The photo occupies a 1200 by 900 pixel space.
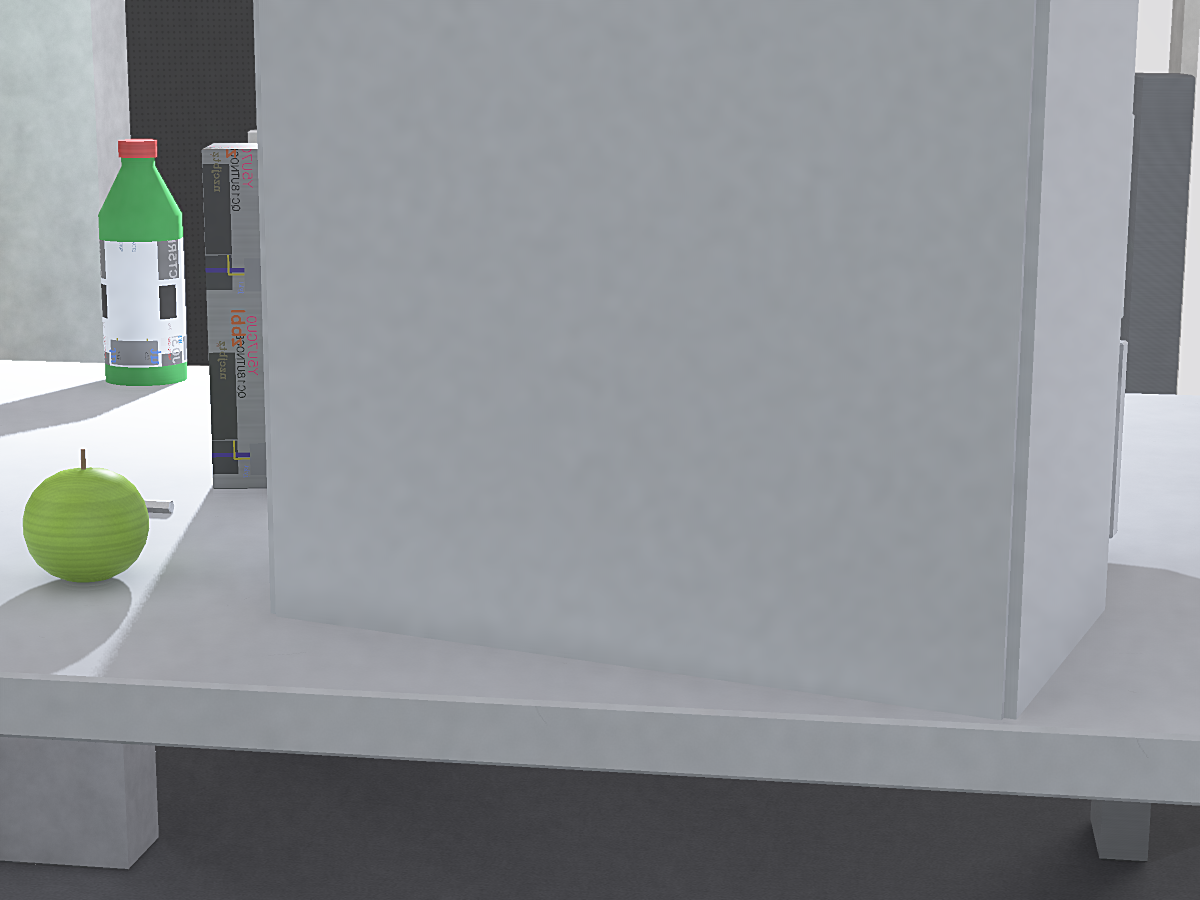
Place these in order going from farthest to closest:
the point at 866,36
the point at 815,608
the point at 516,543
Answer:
1. the point at 516,543
2. the point at 815,608
3. the point at 866,36

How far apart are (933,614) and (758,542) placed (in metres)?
0.080

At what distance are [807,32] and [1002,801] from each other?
8.100 ft

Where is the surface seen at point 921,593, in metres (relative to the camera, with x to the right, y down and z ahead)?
(0.132, 0.059, 0.842)

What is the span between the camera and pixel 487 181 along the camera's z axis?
89.2 centimetres

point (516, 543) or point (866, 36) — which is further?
point (516, 543)

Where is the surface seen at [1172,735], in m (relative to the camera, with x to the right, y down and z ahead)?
(0.230, 0.115, 0.822)

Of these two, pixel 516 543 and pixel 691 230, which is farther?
pixel 516 543

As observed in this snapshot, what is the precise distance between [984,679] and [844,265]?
179 mm

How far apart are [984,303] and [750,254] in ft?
0.328

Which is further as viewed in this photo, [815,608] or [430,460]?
[430,460]

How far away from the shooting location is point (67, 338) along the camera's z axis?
270.7 centimetres

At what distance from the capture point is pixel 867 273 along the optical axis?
827 mm

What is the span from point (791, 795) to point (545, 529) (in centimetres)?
231.1

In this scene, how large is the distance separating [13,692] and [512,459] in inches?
9.48

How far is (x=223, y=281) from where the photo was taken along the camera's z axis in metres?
1.230

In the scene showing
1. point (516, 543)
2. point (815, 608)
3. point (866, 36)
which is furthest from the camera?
point (516, 543)

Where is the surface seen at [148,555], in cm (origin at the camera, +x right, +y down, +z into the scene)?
(-24.2, 5.7, 109.6)

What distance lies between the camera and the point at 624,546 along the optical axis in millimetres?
896

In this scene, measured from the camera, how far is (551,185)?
879 millimetres

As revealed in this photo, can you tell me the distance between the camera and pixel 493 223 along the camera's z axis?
2.935 feet

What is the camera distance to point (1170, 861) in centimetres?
290.0

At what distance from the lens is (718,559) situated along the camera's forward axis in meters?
0.878
